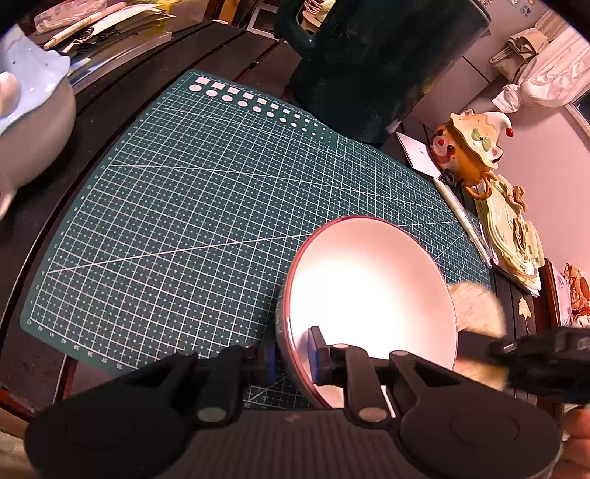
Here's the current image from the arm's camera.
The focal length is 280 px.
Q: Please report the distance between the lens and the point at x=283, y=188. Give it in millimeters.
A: 216 millimeters
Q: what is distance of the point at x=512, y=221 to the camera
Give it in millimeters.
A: 365 millimeters
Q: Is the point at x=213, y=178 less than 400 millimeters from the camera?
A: yes
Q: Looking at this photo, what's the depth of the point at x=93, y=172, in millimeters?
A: 155 millimeters
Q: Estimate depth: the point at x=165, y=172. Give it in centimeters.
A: 18.0 centimeters
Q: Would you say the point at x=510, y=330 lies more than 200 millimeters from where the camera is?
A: yes
